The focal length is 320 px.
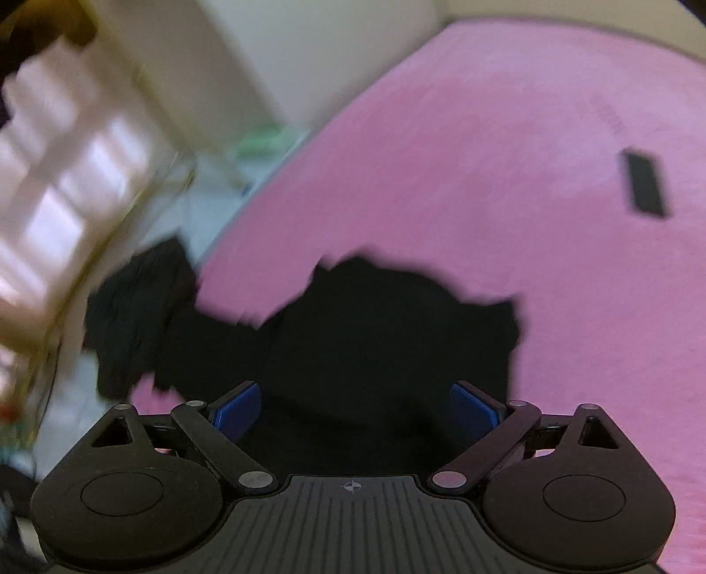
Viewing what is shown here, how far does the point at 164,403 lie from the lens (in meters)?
0.510

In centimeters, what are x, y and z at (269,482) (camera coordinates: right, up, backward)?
(-1.6, -3.5, -5.9)

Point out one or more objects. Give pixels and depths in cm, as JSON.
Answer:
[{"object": "pale floor", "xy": [75, 389], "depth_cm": 67.7}]

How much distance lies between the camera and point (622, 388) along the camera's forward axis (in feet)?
0.834

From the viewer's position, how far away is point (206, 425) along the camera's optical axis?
8.3 centimetres

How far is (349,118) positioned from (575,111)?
58.4 cm

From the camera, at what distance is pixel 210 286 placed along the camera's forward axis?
0.610 m

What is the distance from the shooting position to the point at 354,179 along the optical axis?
1.986ft

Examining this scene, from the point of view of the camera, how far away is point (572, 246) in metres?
0.361

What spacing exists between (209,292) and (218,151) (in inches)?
25.68

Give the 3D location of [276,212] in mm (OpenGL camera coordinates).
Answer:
(-147, 206, -651)

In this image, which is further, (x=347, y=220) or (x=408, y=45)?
(x=408, y=45)

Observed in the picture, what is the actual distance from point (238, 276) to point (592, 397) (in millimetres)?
588

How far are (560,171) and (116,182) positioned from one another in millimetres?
1425

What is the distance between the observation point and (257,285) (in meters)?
0.553

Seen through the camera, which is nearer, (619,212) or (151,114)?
(619,212)

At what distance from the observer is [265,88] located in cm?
68.1
